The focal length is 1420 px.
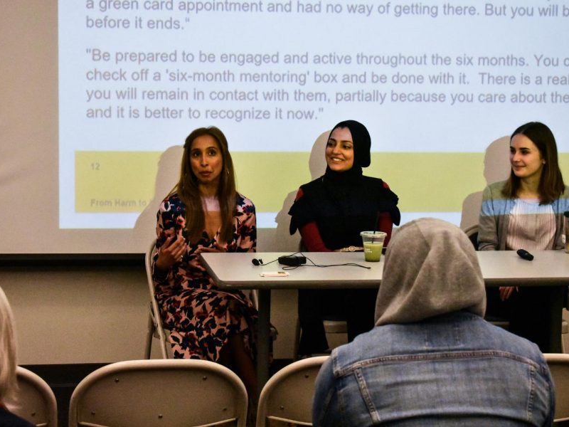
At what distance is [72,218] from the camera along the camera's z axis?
7215 millimetres

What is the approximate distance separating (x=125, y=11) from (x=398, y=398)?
4.74 m

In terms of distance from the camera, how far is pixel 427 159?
7.55 meters

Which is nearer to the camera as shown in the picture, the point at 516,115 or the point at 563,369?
the point at 563,369

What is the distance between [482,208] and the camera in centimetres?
699

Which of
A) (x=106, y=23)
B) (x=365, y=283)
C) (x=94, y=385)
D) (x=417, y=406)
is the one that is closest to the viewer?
(x=417, y=406)

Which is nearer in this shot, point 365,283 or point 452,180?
point 365,283

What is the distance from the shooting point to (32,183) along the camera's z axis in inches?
282

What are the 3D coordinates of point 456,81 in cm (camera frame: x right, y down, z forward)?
(91, -69, 749)

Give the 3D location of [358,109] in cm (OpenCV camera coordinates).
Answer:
(38, -54, 741)

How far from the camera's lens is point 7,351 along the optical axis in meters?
2.53

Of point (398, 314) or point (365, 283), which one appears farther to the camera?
point (365, 283)

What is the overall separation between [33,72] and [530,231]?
2.56m

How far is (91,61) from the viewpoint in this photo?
7060 millimetres

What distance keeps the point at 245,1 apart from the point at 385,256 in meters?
4.46

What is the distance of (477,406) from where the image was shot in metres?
2.62

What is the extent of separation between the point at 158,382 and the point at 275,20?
416cm

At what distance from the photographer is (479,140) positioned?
7.58 meters

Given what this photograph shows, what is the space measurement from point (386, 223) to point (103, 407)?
3.74 metres

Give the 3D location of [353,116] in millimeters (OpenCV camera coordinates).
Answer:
(362, -507, 7421)

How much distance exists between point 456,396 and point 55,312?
513 cm

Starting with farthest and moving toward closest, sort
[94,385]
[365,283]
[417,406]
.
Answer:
[365,283] > [94,385] > [417,406]

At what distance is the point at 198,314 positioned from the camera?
6.05 m
